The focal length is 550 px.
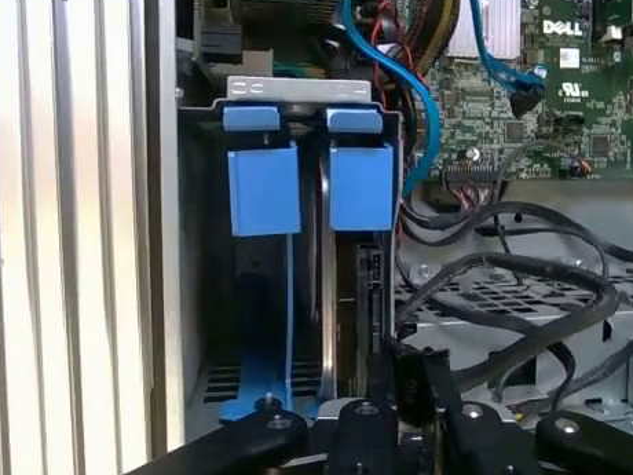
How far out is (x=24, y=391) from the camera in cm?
31.8

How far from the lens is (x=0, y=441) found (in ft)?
1.046

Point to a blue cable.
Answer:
(435,124)

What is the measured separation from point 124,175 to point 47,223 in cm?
4.8

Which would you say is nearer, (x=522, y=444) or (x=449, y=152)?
(x=522, y=444)

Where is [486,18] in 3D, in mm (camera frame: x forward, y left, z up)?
(298, -97, 125)

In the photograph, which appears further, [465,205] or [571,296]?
[465,205]

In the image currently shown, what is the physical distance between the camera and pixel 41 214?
0.310 m

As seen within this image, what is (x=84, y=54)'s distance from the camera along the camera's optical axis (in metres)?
0.305

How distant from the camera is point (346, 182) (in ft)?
0.557

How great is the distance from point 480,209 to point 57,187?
0.784 ft

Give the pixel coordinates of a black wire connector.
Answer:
[412,369]

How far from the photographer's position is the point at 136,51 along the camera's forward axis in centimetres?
31.0

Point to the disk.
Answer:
(358,284)

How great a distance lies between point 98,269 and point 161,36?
201 mm

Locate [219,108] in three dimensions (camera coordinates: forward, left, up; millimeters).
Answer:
(169, 30, 40)

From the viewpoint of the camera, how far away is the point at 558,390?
233mm

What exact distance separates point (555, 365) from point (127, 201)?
9.47 inches

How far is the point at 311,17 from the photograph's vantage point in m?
0.266
